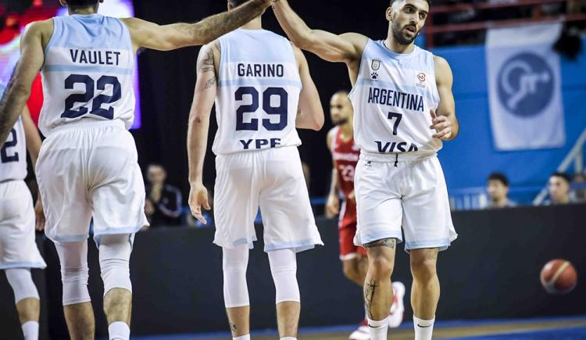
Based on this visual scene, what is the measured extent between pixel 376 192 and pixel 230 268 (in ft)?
3.39

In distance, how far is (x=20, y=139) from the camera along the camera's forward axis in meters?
11.3

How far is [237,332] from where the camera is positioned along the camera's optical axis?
31.4 ft

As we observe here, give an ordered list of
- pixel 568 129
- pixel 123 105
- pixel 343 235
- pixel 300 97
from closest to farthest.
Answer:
pixel 123 105, pixel 300 97, pixel 343 235, pixel 568 129

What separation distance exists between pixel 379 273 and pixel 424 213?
0.52 meters

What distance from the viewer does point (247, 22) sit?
8.84 m

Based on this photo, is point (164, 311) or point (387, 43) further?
point (164, 311)

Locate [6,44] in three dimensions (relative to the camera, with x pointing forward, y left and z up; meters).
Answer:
(18.76, 3.33, 1.46)

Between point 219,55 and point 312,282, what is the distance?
7.44 m

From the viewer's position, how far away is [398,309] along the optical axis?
49.5 ft

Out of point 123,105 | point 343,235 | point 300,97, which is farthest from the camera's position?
point 343,235

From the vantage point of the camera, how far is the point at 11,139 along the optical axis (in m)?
11.2

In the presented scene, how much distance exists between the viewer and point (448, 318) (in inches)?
656

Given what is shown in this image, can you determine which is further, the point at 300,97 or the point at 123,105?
the point at 300,97

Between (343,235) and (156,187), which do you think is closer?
(343,235)

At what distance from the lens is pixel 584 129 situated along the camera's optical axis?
23.0 meters

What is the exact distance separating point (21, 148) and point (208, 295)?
574cm

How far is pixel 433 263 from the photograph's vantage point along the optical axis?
32.4 feet

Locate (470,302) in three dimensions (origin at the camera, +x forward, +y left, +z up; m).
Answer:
(16.72, -1.84, -1.38)

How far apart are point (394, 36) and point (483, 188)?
41.5 feet

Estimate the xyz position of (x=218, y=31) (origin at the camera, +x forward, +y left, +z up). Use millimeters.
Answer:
(8738, 405, 750)

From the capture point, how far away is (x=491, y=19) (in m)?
25.1

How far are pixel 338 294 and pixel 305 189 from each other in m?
7.16
